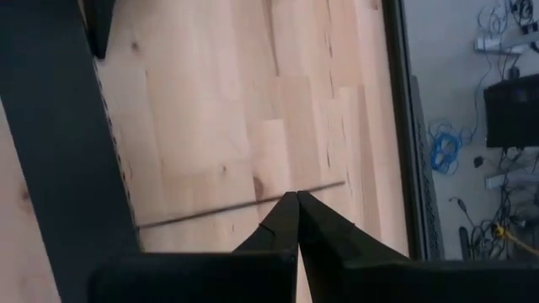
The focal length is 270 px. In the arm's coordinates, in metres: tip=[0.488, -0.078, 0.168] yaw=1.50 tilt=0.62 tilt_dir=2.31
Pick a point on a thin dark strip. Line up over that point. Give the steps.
Thin dark strip: at (202, 214)
Spot straight below the gripper: (210, 182)
Gap right in the image ≈ -0.006 m
Gap up in the image ≈ -0.027 m
Image right, in the arm's axes = (cos(yaw), sin(yaw)) = (cos(1.50), sin(1.50)) = (0.071, 0.997)
Image up, in the arm's axes = (-sin(yaw), cos(yaw)) = (-0.997, 0.071)
Move = gap right * image right + gap up * image up = -0.006 * (0.071, 0.997) + (-0.027) * (-0.997, 0.071) = (0.026, -0.008) m
Target = tip + move = (0.488, -0.078) + (0.026, -0.008) = (0.514, -0.086) m
Distance to move = sqrt(0.026^2 + (-0.008)^2) = 0.027 m
Already lined up (within 0.02 m)? 0.027 >= 0.02, so no
